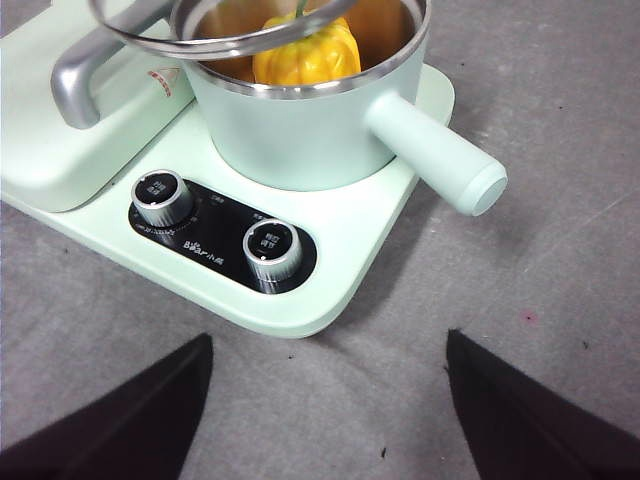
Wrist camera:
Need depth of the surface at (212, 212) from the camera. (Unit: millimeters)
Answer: 298mm from the camera.
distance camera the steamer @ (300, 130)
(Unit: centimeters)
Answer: I'd say 26cm.
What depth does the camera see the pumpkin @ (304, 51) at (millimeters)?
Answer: Approximately 306mm.
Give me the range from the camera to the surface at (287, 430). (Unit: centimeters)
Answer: It's about 27cm away.
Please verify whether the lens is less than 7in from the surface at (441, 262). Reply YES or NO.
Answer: NO
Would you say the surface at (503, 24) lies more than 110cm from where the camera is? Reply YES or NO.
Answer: NO
